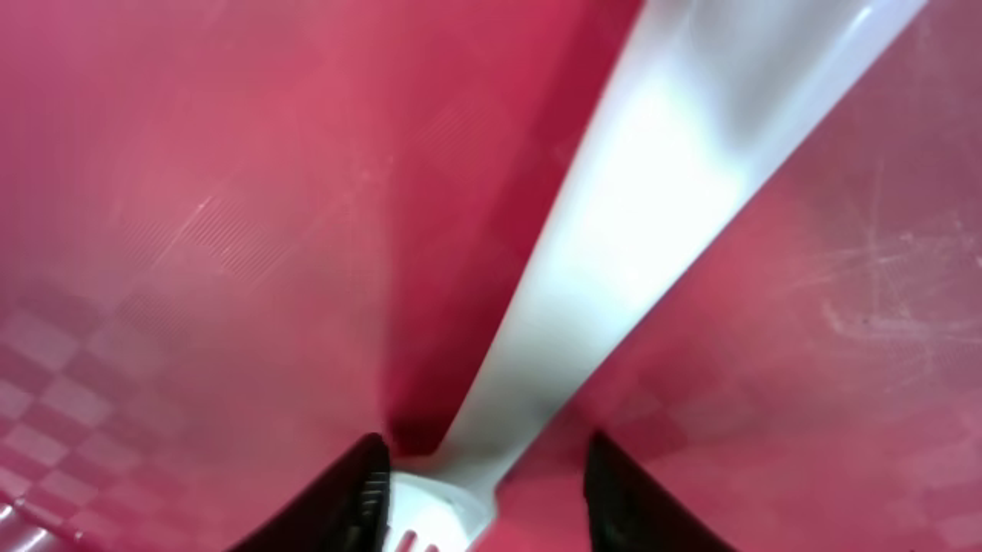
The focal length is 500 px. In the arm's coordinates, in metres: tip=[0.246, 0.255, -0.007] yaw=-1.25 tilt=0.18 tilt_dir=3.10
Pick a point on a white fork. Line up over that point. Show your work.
White fork: at (660, 230)
Going straight down, the gripper lands at: (485, 457)
Offset right in the picture ≈ 0.020 m
Offset up in the picture ≈ 0.054 m
Picture right, in the arm's axes = (cos(yaw), sin(yaw)) = (cos(-1.25), sin(-1.25)) = (0.315, -0.949)
Picture up, in the arm's axes = (-sin(yaw), cos(yaw)) = (0.949, 0.315)
Move = offset right × picture right + offset up × picture up = 0.020 × (0.315, -0.949) + 0.054 × (0.949, 0.315) = (0.058, -0.002) m
New position = tip + move = (0.246, 0.255) + (0.058, -0.002) = (0.304, 0.253) m
Length of the move = √(0.058² + (-0.002)²) = 0.058 m
Lined up before the move (within 0.02 m)? 0.058 ≥ 0.02, so no
